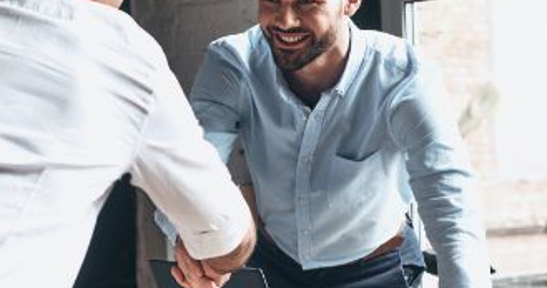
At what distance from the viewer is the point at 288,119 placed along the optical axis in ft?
9.74

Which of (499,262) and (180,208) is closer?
(180,208)

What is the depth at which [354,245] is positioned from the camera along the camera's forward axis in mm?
2926

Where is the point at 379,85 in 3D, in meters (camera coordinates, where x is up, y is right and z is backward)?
(0.13, 0.24, -2.90)

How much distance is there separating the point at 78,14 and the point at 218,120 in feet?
3.84

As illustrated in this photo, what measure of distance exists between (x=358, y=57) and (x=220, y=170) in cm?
100

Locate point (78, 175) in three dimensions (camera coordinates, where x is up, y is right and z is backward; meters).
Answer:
(-0.04, -0.27, -1.85)

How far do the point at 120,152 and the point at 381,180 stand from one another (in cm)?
118

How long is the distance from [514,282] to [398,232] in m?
0.75

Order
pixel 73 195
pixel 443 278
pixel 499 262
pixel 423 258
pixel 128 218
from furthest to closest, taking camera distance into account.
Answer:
pixel 128 218, pixel 499 262, pixel 423 258, pixel 443 278, pixel 73 195

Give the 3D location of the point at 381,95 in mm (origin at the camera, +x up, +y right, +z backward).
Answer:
(108, 243, -2898)

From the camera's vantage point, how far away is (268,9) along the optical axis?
2.93 metres

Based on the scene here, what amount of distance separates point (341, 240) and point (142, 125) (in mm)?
1091

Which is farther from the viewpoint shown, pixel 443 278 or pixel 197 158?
pixel 443 278

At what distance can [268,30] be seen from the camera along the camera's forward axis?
294 centimetres

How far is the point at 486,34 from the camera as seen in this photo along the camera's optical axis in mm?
3742

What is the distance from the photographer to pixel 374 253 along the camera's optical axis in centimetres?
294

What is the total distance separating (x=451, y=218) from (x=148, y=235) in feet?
6.72

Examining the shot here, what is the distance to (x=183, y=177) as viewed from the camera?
1.95 meters

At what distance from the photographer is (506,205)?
12.6 ft

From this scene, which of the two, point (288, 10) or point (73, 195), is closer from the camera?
point (73, 195)

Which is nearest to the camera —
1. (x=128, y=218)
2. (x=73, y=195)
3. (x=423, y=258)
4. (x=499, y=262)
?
(x=73, y=195)

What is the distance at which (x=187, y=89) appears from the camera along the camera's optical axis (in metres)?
4.26
